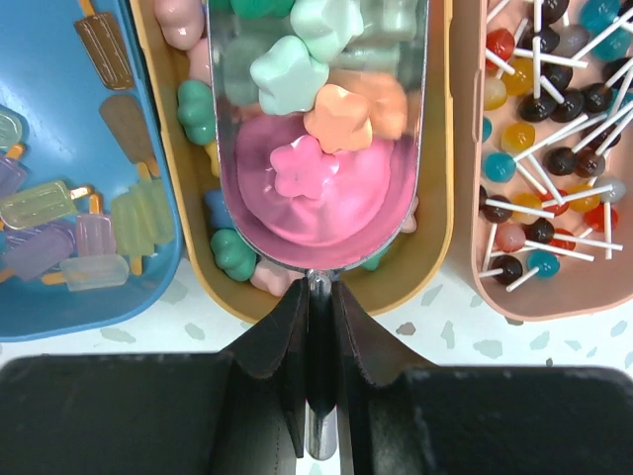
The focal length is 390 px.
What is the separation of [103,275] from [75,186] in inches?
1.57

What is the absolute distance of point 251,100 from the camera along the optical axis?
116 mm

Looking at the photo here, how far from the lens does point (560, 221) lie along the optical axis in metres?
0.198

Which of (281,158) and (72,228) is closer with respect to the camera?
(281,158)

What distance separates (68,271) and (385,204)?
0.461 feet

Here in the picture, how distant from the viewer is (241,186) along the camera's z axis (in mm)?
122

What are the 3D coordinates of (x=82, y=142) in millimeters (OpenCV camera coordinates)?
(-100, -41, 159)

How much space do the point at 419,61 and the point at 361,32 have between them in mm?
19

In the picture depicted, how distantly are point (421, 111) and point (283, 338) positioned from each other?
3.03 inches

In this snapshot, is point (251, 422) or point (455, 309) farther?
point (455, 309)

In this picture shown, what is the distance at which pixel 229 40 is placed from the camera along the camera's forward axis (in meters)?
0.109

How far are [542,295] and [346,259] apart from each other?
0.121 m

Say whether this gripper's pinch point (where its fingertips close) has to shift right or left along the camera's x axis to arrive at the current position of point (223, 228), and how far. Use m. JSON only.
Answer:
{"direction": "left", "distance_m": 0.042}

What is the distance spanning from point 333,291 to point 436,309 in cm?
11.2

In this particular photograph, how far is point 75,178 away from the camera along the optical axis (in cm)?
16.2

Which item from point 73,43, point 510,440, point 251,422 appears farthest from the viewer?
point 73,43

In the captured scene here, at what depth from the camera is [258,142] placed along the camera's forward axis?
0.397 feet

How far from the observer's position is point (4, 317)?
151 millimetres

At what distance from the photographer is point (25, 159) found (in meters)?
0.157

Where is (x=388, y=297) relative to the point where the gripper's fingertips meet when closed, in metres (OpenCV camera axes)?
(0.029, 0.005, 0.017)

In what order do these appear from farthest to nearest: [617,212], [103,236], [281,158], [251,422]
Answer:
[617,212], [103,236], [281,158], [251,422]

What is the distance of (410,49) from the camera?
0.112 meters

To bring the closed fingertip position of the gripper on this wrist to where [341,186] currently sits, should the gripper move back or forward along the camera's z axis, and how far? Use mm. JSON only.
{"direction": "back", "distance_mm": 25}

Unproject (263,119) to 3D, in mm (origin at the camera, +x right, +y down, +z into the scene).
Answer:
(-19, -38, 120)

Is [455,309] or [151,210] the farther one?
[455,309]

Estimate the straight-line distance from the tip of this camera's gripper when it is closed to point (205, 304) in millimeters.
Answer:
75

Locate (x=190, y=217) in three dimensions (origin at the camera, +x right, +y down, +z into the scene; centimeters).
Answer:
(-4.8, -1.0, 14.1)
